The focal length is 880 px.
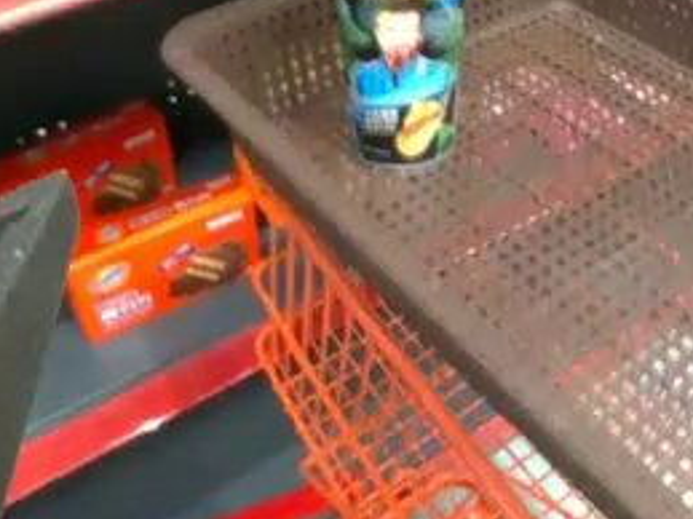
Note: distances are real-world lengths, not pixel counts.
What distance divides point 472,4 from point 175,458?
704 mm

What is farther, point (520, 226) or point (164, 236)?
point (164, 236)

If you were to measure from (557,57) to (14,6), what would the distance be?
349 mm

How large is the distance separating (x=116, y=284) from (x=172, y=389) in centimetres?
10.4

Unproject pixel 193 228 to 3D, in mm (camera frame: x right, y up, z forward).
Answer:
(-132, 27, 757)

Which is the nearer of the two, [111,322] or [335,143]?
[335,143]

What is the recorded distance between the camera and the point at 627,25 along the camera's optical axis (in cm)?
61.7

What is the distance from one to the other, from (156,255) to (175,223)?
1.35 inches

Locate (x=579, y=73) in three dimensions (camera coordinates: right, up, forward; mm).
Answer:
(156, 125, 583)

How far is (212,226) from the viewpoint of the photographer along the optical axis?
2.510 feet

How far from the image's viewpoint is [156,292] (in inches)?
30.63

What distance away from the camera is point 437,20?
46.2 centimetres

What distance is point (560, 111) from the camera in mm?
558

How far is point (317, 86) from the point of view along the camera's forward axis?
564 mm

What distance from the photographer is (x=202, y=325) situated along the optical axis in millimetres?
786

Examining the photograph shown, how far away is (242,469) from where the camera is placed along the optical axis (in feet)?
3.526

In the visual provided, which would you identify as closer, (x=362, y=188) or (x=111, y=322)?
(x=362, y=188)

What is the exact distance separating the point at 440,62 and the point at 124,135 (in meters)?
0.430

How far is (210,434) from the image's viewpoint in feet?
3.611

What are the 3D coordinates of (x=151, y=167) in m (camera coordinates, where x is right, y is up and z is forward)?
(-0.188, 0.089, 0.842)

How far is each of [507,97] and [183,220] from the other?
310 millimetres
